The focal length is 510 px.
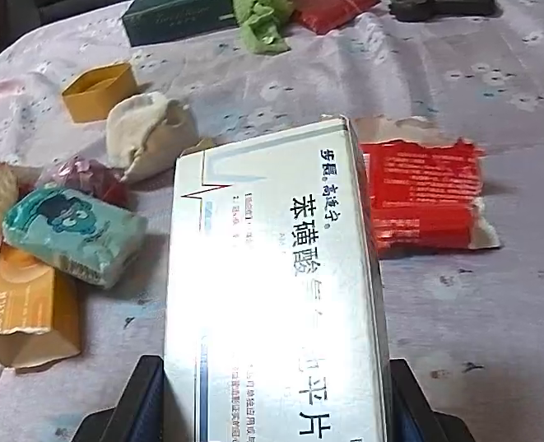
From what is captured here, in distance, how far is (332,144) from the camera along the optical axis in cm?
12.6

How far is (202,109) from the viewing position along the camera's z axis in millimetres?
420

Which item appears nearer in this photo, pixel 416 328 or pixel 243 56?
pixel 416 328

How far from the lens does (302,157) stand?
12.6cm

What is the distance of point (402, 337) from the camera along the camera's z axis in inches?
8.61

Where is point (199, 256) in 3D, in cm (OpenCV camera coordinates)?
(-1.8, 0.9, 12.3)

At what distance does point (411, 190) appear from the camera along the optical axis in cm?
28.2

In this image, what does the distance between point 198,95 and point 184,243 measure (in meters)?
0.338

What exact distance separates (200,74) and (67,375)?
33.2cm

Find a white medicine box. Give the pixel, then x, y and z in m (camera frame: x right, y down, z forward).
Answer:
[276, 328], at (0.001, 0.023, 0.107)

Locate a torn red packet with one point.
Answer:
[424, 197]

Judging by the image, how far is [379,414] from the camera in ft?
0.297

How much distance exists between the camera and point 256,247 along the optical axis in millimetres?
118

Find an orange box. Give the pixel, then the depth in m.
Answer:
(29, 312), 0.243 m

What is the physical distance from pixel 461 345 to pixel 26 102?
54.3cm

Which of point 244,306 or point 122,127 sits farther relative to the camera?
point 122,127

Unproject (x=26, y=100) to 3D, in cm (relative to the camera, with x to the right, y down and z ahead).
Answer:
(-29.6, -14.8, 54.9)

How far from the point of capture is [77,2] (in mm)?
1639

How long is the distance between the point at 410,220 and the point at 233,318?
0.156 metres

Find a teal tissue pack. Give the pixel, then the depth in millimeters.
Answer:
[74,234], 265 millimeters

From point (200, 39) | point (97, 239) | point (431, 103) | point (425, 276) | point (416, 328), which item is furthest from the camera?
point (200, 39)
